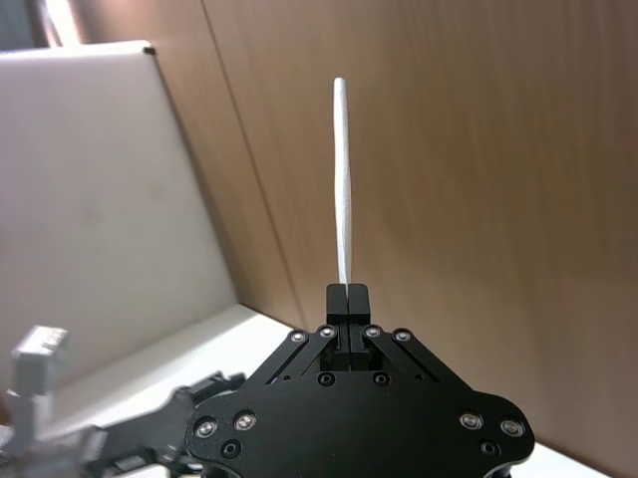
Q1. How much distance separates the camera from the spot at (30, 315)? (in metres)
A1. 0.812

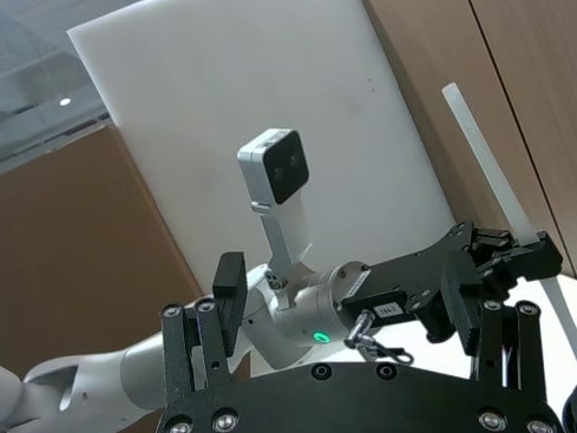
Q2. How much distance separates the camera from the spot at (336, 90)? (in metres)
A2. 0.873

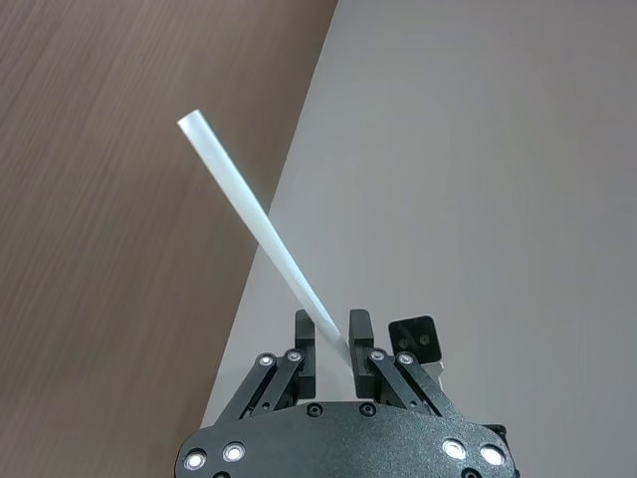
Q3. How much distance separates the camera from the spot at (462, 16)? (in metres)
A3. 0.851

